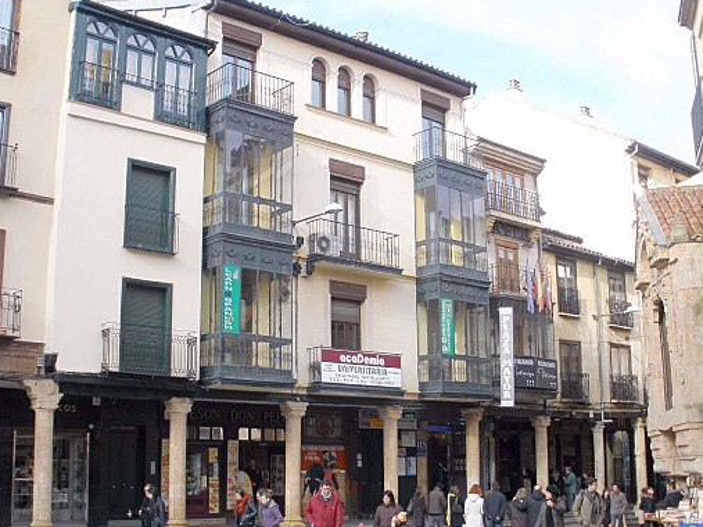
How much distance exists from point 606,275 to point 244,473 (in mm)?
19466

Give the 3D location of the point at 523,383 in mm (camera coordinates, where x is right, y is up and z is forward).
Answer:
(5912, -4124, 33598)

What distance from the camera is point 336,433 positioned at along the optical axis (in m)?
31.6

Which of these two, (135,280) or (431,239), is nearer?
(135,280)

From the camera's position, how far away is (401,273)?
99.8 feet

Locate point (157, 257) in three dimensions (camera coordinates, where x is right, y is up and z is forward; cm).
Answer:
(-496, 16, 2506)

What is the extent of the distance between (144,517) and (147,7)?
16.3 meters

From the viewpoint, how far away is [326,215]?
29405 millimetres

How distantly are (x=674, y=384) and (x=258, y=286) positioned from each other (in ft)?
36.8

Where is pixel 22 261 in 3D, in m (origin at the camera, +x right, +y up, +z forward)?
(-7.66, 0.05, 22.89)

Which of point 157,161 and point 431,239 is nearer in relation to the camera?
point 157,161

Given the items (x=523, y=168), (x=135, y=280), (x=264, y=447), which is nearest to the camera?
(x=135, y=280)

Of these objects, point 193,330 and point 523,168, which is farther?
point 523,168

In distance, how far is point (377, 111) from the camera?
104 feet

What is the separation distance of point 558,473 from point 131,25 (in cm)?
2486

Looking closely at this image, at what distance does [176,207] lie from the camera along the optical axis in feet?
83.9

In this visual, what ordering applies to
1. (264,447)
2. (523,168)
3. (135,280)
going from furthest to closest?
(523,168) > (264,447) > (135,280)

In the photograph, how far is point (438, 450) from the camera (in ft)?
115

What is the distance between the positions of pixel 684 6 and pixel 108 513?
19.1 m

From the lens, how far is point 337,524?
696 inches

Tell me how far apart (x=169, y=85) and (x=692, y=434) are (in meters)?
15.6

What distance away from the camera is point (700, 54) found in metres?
21.8

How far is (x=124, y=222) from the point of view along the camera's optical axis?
2458 centimetres
